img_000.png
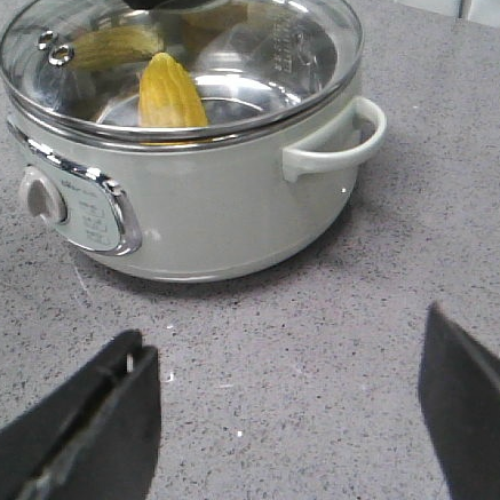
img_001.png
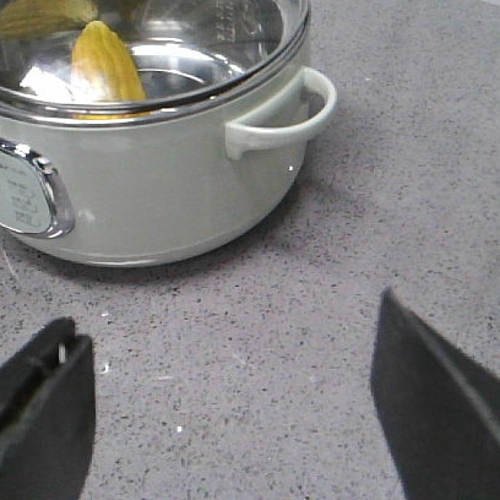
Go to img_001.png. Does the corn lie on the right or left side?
Left.

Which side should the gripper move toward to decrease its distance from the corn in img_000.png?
Left.

